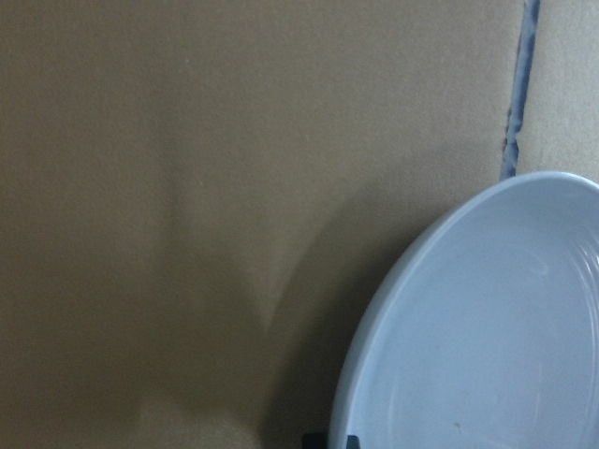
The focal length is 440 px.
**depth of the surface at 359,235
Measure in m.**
0.158m.

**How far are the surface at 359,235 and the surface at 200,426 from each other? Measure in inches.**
3.3in.

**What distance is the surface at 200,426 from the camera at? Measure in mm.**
139mm.

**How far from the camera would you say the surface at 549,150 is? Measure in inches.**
8.0in.

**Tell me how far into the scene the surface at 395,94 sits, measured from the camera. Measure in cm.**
15.8cm.

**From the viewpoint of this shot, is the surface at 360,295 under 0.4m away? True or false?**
True.

